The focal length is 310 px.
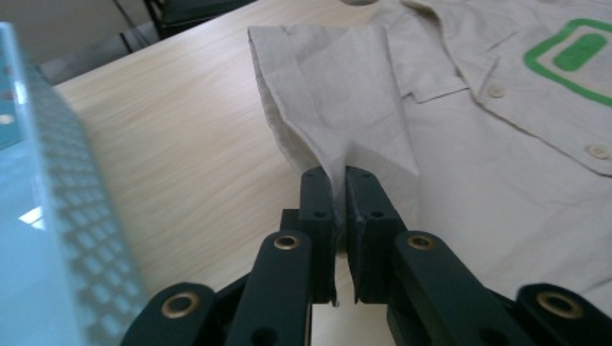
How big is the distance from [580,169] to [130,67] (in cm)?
38.4

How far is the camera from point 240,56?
0.31m

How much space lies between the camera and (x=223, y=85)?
0.28 meters

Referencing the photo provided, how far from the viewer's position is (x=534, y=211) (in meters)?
0.18

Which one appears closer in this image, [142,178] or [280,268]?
[280,268]

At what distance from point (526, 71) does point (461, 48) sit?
5.4 centimetres

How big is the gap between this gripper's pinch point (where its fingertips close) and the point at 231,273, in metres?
0.10

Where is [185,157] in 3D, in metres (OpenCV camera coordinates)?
(-0.092, -0.012, 0.240)

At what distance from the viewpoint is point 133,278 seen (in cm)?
17.9

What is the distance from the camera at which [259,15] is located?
0.35 m

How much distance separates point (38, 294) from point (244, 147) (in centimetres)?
15.7

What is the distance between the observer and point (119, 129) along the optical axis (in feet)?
0.86

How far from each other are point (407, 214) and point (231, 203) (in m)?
0.11

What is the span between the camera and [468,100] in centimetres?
23.6

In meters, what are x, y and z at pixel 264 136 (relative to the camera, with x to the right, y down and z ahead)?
(-0.032, -0.028, 0.240)

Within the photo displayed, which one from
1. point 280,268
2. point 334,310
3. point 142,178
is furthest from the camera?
point 142,178

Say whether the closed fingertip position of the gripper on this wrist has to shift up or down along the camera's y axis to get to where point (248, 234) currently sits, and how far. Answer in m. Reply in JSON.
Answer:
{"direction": "down", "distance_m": 0.031}

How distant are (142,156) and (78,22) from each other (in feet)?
2.79

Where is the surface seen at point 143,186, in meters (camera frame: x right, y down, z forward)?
(-0.118, 0.010, 0.227)

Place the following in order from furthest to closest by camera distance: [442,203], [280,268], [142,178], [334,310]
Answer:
1. [142,178]
2. [442,203]
3. [334,310]
4. [280,268]

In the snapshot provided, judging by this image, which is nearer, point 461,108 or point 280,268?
point 280,268

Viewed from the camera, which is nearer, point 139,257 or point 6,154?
point 139,257

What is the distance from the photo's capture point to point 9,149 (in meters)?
0.26

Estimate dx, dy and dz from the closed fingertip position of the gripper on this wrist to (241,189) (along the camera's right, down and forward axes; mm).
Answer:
(-54, 4, 104)

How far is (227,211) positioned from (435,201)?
132 mm

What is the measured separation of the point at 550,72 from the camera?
9.64 inches

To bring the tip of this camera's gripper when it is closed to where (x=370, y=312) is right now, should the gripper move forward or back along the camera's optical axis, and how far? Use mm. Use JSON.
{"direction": "forward", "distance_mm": 46}
